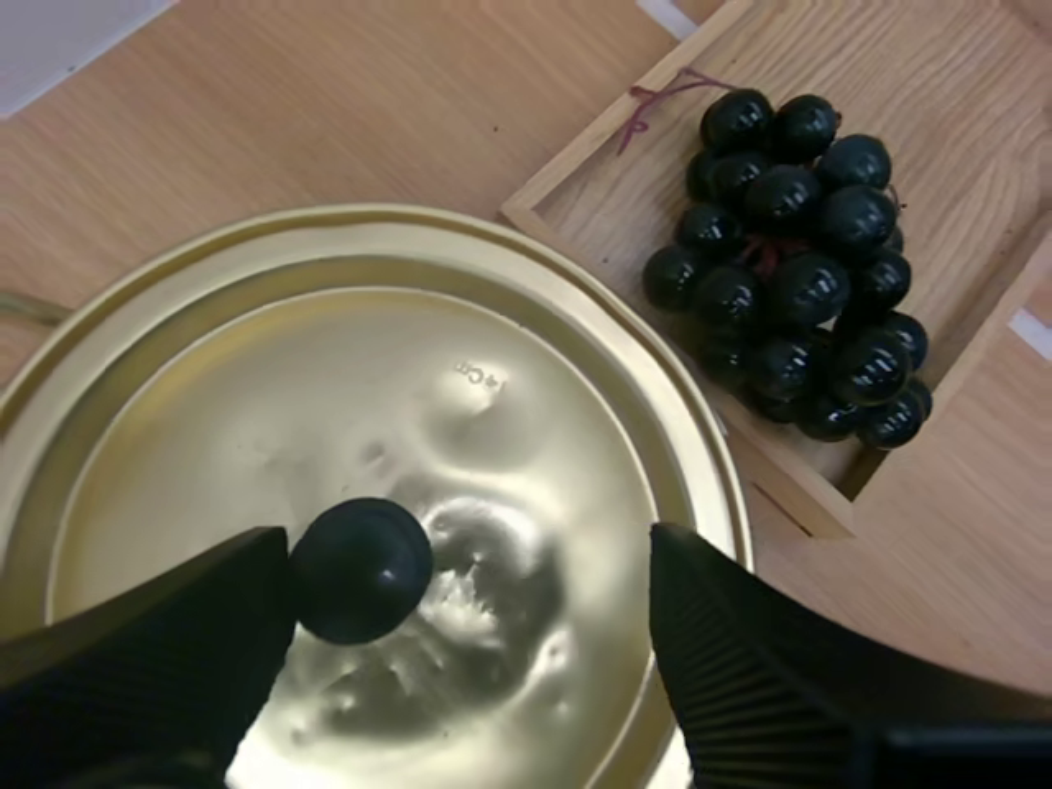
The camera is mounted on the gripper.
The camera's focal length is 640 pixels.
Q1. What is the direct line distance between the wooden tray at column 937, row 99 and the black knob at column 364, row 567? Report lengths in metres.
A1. 0.300

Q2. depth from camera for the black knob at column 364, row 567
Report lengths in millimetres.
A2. 123

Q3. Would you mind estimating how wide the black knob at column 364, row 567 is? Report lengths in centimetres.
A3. 2.7

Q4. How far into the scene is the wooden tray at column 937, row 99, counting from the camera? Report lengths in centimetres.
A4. 27.2

